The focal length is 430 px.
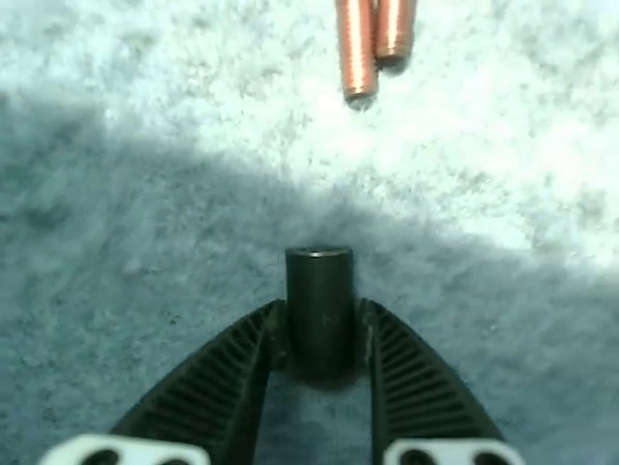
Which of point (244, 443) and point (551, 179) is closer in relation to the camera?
point (244, 443)

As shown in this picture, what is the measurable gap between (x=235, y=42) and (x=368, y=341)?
86 mm

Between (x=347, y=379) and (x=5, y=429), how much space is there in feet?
0.370

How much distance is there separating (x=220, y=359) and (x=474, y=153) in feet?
0.270

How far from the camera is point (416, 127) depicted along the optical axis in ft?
0.381

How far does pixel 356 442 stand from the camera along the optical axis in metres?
0.128

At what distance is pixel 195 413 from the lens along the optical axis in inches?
3.29

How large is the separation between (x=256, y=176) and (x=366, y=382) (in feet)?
0.218

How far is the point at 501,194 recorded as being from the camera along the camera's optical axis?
11.6 cm

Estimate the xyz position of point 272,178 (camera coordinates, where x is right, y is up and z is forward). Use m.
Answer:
(-0.013, 0.015, 0.122)

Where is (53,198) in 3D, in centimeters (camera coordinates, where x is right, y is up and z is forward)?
(-7.8, 1.0, 12.9)

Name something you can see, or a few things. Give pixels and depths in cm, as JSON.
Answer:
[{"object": "dark upright sleeve", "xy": [319, 276], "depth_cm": 10.8}]

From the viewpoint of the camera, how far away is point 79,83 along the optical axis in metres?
0.124

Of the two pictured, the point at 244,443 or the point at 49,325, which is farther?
the point at 49,325

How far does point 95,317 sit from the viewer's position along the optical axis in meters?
0.132

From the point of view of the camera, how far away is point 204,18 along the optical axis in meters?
0.119

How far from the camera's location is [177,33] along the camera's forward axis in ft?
0.394
